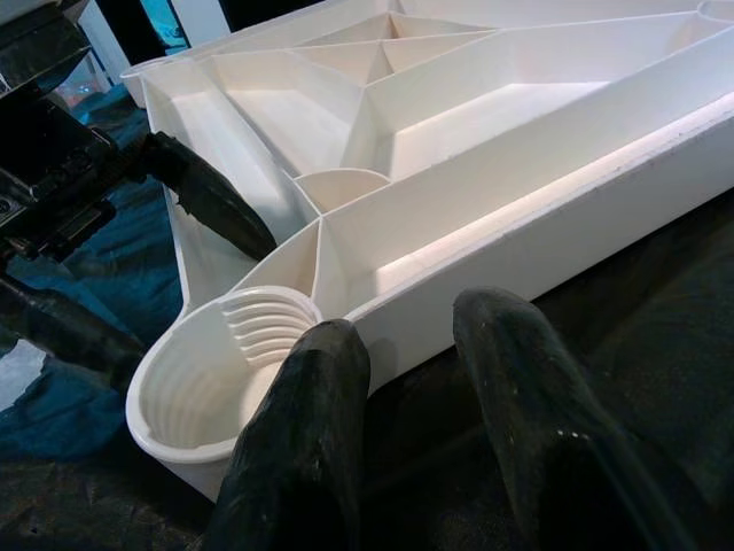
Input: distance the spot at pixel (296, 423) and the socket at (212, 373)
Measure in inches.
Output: approximately 2.8 inches
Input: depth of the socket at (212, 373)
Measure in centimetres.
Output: approximately 12.6 centimetres
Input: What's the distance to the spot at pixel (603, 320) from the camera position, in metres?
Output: approximately 0.129 metres
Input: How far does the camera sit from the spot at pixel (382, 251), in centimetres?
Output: approximately 15.3 centimetres
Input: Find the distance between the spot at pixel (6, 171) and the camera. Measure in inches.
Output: approximately 5.9 inches
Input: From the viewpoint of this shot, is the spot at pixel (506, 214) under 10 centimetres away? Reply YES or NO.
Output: NO
